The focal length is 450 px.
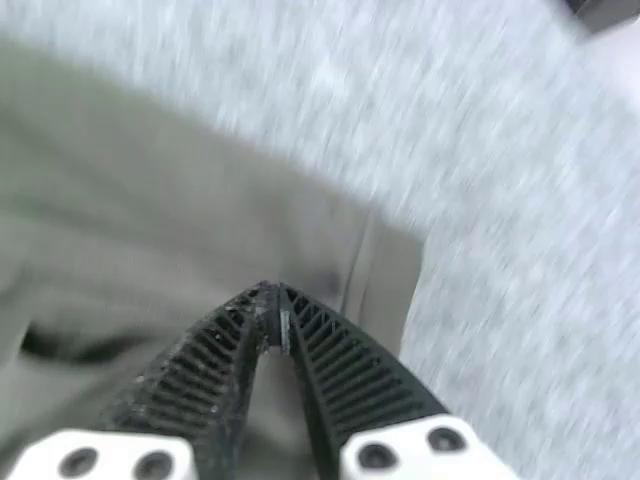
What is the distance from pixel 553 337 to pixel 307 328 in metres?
0.156

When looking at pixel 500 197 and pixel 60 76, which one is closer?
pixel 60 76

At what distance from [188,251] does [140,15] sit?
0.277ft

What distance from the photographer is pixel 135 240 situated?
145 mm

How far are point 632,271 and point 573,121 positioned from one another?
0.084 m

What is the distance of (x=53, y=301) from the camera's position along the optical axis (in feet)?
0.442

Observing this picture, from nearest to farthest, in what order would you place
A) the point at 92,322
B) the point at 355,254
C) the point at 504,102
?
1. the point at 92,322
2. the point at 355,254
3. the point at 504,102

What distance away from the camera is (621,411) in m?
0.229

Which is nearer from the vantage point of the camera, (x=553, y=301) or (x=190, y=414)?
(x=190, y=414)

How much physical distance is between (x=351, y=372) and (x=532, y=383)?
0.150 metres

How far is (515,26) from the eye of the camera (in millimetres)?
210

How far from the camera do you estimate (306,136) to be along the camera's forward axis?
6.94 inches

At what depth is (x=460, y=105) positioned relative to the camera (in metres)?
0.199

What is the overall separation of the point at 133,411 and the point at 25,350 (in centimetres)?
7.3

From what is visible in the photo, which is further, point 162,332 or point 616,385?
point 616,385

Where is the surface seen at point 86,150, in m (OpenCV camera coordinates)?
(-0.070, -0.026, 0.140)

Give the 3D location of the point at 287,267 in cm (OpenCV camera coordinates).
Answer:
(-1.0, 1.2, 16.4)

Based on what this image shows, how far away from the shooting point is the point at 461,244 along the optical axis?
0.198 m

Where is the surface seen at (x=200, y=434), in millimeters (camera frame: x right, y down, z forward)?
(-20, 35, 79)

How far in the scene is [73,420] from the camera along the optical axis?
0.448 ft

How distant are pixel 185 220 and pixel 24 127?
5.4 cm

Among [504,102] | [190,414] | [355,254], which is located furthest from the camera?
[504,102]

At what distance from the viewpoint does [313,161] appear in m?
0.177
